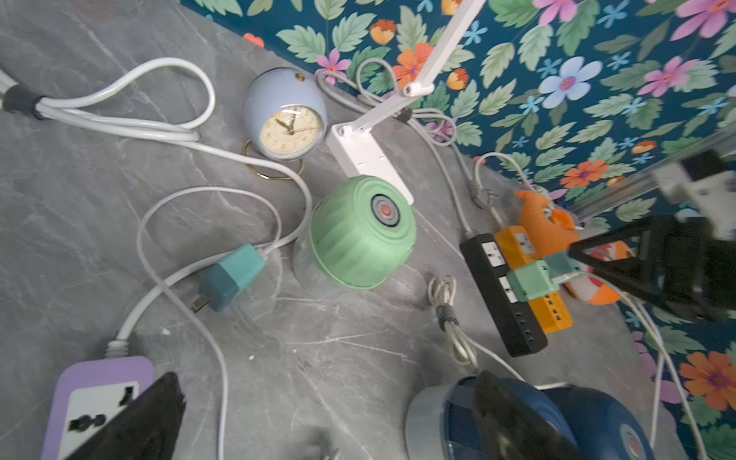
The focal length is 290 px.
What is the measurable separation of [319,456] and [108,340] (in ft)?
0.596

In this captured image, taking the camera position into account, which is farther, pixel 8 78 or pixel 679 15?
pixel 679 15

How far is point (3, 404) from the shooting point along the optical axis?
15.2 cm

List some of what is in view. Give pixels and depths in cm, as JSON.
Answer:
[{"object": "purple strip", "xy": [99, 393], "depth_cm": 15.8}, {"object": "loose adapter", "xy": [234, 276], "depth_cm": 22.2}, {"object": "green grinder", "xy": [361, 232], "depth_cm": 22.6}, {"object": "clock", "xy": [287, 114], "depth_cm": 28.1}]

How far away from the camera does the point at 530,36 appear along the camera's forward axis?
477mm

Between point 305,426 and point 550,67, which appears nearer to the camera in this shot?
point 305,426

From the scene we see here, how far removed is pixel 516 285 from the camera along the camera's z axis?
43.5cm

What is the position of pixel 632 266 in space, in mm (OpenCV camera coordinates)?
(245, 31, 310)

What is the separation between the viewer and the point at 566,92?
0.560 m

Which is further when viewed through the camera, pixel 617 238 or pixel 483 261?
pixel 483 261

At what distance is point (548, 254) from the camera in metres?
0.551

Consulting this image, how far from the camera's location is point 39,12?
0.259 meters

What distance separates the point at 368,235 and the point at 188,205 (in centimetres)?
17.8

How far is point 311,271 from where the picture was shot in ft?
0.879

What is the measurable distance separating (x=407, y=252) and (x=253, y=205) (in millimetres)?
170

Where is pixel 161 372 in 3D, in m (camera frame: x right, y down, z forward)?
(-0.152, 0.099, 0.202)

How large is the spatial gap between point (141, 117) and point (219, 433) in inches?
11.22

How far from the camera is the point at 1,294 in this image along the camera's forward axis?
0.551 feet
